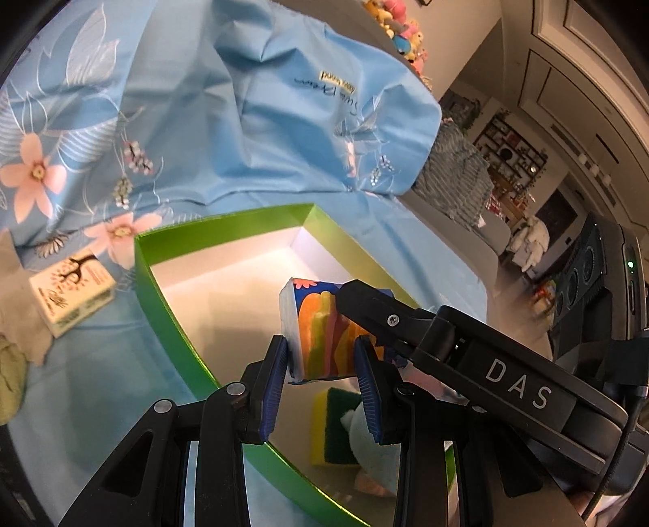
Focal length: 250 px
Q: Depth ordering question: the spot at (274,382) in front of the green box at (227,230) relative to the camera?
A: Yes.
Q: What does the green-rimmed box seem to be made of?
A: It seems to be made of cardboard.
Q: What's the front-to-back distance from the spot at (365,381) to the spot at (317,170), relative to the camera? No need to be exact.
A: About 35 cm.
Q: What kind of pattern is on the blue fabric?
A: Floral
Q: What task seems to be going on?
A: The gripper seems to be putting items into a box or taking them out.
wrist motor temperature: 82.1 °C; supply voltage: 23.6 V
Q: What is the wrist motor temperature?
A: The wrist motor temperature is 82.1 °C.
